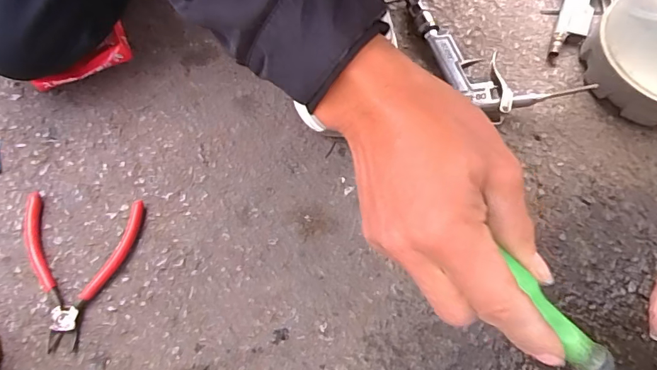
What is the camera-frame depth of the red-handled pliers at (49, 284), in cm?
40.3
